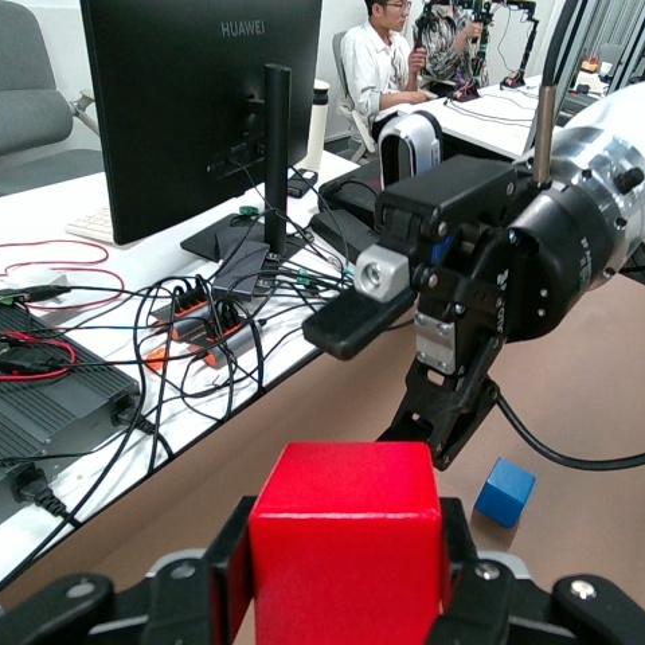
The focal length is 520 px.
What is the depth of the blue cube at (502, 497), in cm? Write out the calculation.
Real size ~ 6.7 cm
Edge pixels: (492, 518), (519, 468)
Apparent size = sqrt((519 - 492)**2 + (518 - 468)**2) = 57 px
Distance from the camera = focal length * real size / apparent size = 520 * 6.7 / 57 = 61.1 cm
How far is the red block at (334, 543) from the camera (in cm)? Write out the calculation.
Real size ~ 4.9 cm
Edge pixels: (250, 543), (441, 543)
Apparent size = 441 - 250 = 191 px
Distance from the camera = focal length * real size / apparent size = 520 * 4.9 / 191 = 13.3 cm
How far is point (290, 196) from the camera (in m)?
1.20
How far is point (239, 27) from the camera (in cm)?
74.8
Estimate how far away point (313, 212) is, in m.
1.15
